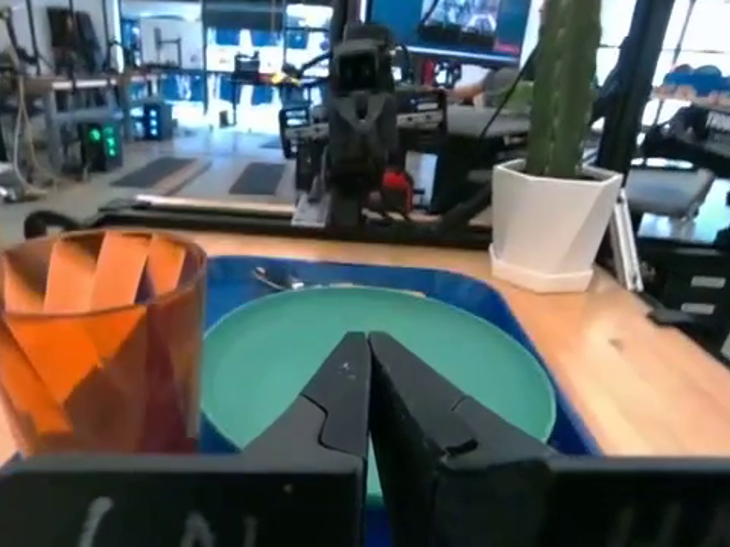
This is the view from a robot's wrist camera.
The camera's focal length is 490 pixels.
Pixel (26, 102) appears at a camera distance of 4.11 m.
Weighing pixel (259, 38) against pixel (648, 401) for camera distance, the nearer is pixel (648, 401).
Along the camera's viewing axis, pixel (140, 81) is 4.95 m out.
